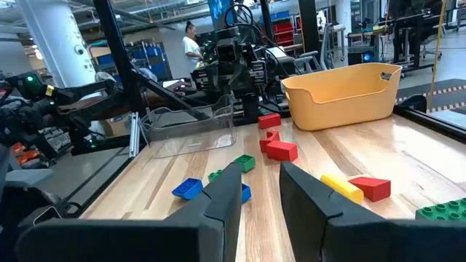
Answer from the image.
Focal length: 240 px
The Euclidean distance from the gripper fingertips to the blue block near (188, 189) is 339 mm.
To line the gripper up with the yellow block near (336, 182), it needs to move 136 mm right.
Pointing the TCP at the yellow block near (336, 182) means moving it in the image down.
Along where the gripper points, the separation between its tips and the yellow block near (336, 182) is 205 mm.
